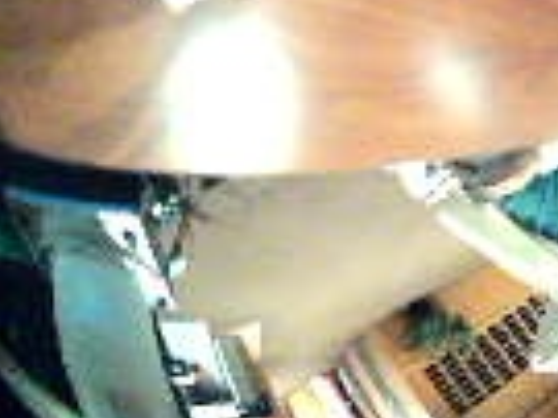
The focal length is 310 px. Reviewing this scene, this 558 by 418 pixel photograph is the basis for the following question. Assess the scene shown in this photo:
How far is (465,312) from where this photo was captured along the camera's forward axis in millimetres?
4217

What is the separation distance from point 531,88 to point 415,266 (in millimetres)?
3159

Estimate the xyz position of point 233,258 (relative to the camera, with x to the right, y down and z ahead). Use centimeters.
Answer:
(-26.0, 28.0, 197.1)

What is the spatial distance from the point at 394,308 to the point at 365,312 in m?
0.611

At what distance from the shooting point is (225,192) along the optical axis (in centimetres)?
147.6

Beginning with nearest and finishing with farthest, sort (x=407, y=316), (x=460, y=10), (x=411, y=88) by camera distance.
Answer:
(x=460, y=10), (x=411, y=88), (x=407, y=316)

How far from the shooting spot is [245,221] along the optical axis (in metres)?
1.687

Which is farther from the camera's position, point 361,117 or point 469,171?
point 469,171

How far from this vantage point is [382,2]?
0.088m

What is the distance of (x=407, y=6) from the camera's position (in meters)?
0.089

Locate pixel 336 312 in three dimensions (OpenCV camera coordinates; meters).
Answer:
(0.487, 1.055, 3.418)

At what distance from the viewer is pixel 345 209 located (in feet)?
5.833

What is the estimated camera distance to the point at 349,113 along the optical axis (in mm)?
132

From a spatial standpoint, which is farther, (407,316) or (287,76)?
(407,316)

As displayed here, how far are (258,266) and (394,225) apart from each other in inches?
35.28

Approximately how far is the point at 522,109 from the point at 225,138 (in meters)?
0.183

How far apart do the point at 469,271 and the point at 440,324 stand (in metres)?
0.863

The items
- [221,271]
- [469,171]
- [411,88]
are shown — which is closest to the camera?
[411,88]

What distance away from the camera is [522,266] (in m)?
0.707

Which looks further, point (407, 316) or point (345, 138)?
point (407, 316)

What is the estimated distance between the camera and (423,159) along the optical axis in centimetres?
17.5

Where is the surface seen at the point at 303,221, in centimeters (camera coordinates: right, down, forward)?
(12.7, 6.2, 178.7)

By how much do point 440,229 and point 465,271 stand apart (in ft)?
7.046
